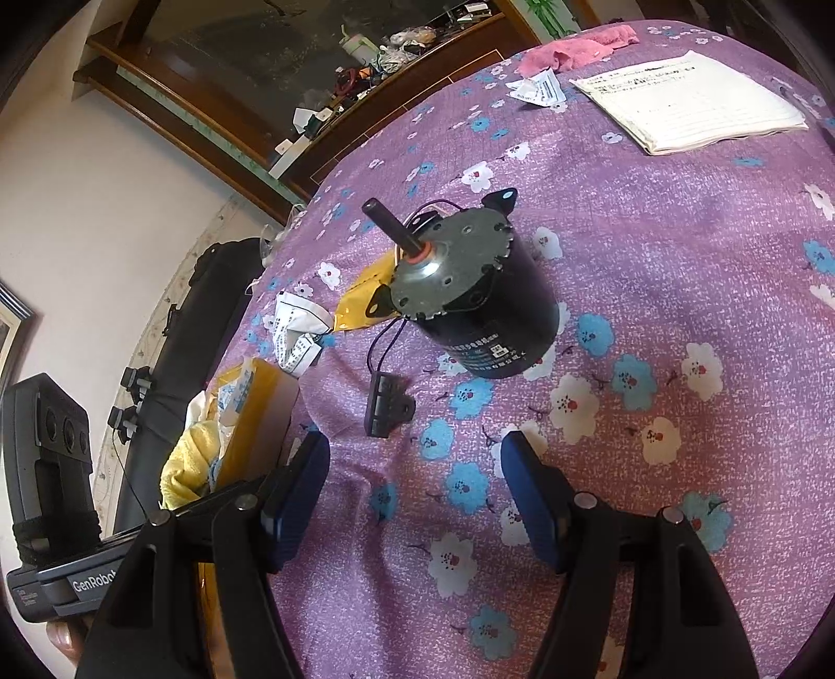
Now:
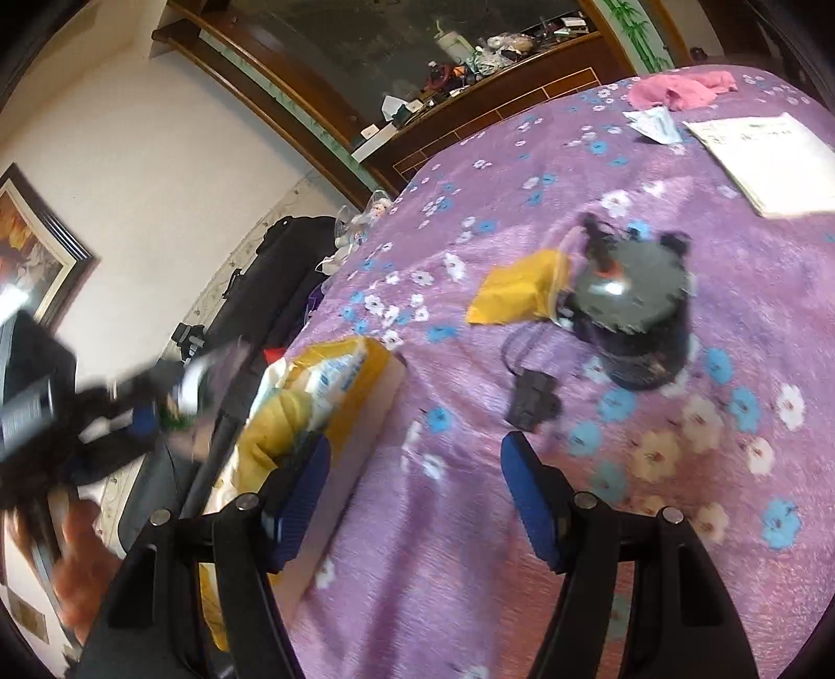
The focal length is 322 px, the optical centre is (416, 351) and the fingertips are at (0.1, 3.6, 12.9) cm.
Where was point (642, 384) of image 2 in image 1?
[493, 371]
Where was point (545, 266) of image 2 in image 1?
[392, 260]
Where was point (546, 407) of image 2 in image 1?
[397, 409]
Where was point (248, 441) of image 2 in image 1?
[167, 476]
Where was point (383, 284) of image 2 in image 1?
[274, 302]
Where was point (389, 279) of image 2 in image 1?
[278, 296]
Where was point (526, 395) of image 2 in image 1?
[374, 399]
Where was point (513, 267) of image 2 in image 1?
[374, 266]
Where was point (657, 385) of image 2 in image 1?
[519, 369]
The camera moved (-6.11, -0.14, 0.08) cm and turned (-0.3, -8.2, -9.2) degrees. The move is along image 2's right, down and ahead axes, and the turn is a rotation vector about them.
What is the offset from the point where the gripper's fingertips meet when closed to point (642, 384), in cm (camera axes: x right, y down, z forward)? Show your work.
Same point in image 1: (493, 371)
Lens distortion: too large to triangulate
Estimated depth ≈ 13.0 cm
Right of the camera ≈ 11.3 cm
Down from the camera ≈ 1.7 cm
Offset = (right, down, depth) − fingertips = (11.3, 1.7, 13.0) − (0.1, 3.6, 12.9) = (11.2, -1.9, 0.1) cm
Is that point where the fingertips would close? no
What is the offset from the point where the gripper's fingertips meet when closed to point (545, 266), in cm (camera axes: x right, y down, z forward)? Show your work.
Same point in image 1: (392, 260)
Lens distortion: too large to triangulate
Estimated depth ≈ 19.5 cm
Right of the camera ≈ 8.6 cm
Down from the camera ≈ -5.6 cm
Offset = (right, down, depth) − fingertips = (8.6, -5.6, 19.5) − (0.1, 3.6, 12.9) = (8.5, -9.2, 6.6) cm
Is that point where the fingertips would close? no
